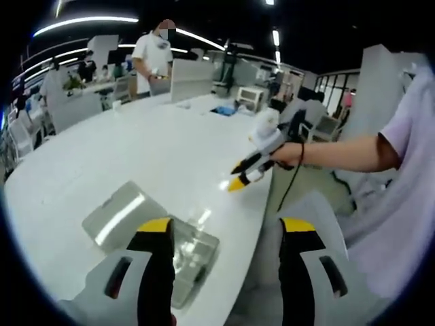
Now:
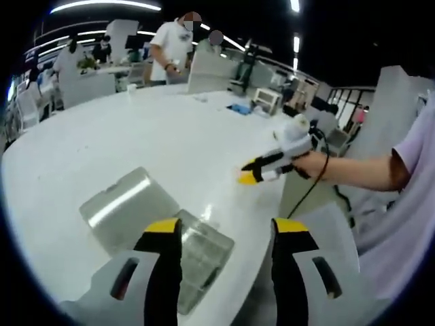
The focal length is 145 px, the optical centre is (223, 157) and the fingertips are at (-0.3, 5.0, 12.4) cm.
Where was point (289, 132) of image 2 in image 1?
[260, 132]
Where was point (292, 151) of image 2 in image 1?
[268, 147]
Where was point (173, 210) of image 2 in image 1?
[163, 215]
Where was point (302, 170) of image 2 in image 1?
[284, 162]
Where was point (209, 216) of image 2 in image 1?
[196, 219]
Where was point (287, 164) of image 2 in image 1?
[267, 161]
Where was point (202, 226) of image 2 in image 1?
[191, 229]
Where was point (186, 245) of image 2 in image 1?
[179, 248]
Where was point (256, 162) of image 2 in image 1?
[242, 165]
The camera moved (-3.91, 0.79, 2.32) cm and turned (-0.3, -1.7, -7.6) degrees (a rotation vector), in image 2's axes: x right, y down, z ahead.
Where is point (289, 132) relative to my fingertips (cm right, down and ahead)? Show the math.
Match in image 1: (260, 132)
Lens distortion: too large to triangulate
Estimated depth ≈ 24.6 cm
Right of the camera ≈ 12.2 cm
Down from the camera ≈ -4.7 cm
Offset = (right, down, depth) − fingertips = (12.2, -4.7, 24.6) − (-0.3, 5.0, 12.4) = (12.5, -9.7, 12.2) cm
Between the fingers? no
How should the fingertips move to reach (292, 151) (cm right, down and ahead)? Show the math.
Match in image 1: (268, 147)
Lens distortion: too large to triangulate
Estimated depth ≈ 25.8 cm
Right of the camera ≈ 13.4 cm
Down from the camera ≈ -1.3 cm
Offset = (right, down, depth) − fingertips = (13.4, -1.3, 25.8) − (-0.3, 5.0, 12.4) = (13.7, -6.3, 13.4) cm
Between the fingers? no
